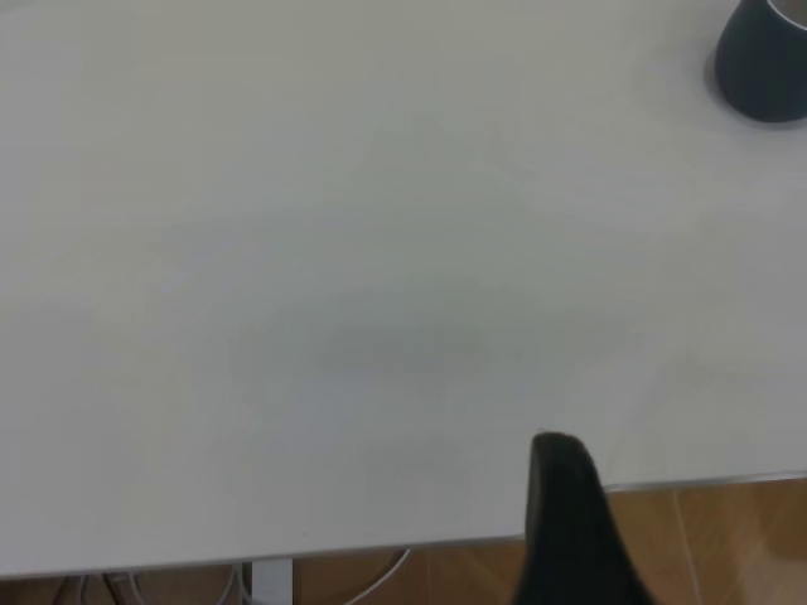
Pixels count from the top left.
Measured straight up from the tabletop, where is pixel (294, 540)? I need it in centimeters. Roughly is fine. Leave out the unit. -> 0
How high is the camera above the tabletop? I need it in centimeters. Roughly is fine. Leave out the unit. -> 45
